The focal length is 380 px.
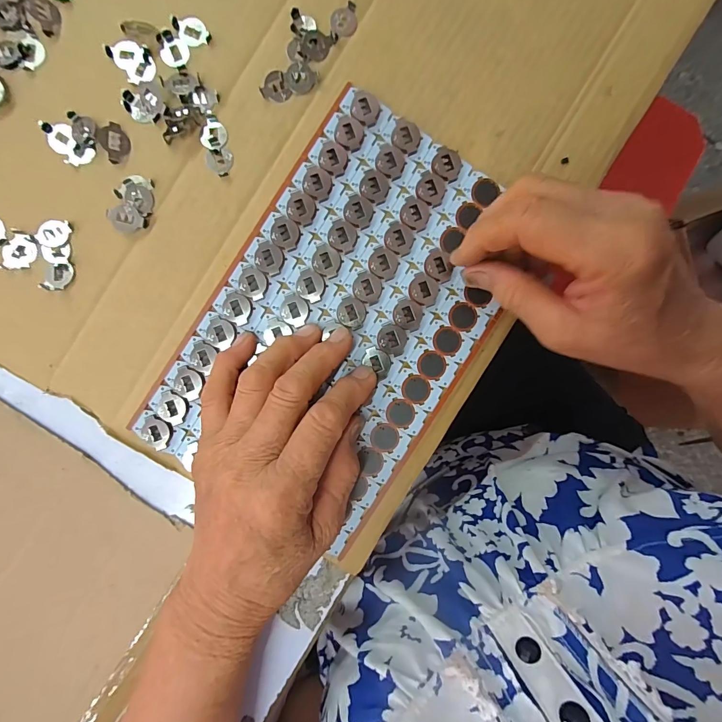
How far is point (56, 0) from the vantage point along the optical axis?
0.225 metres

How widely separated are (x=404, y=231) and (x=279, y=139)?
0.313 feet

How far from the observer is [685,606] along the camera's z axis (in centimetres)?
18.6

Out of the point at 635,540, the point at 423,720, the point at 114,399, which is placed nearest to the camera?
the point at 423,720

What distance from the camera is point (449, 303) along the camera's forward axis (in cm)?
24.1

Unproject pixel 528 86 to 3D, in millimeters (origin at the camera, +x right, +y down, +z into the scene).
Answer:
(105, -172, 241)

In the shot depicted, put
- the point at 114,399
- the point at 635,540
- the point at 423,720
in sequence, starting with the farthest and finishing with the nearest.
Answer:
the point at 114,399 → the point at 635,540 → the point at 423,720

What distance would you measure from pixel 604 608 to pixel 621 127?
0.281 m

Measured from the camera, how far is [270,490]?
17.5cm

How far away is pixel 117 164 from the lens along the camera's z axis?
0.230 meters

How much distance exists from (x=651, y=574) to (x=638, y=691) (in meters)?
0.053

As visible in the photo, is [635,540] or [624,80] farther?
[624,80]

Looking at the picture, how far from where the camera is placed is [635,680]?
6.65 inches

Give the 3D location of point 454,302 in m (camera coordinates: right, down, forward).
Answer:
(0.058, -0.036, 0.241)

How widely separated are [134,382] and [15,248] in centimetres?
10.7

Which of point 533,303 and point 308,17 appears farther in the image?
point 308,17

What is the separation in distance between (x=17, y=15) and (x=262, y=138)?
0.529 feet

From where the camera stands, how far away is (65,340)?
0.756 ft

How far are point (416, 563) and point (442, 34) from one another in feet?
1.135

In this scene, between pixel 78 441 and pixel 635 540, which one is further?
pixel 78 441

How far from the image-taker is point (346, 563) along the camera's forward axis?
9.66 inches

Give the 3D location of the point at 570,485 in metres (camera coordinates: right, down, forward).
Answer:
(0.142, 0.085, 0.262)

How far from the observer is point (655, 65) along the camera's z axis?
243mm
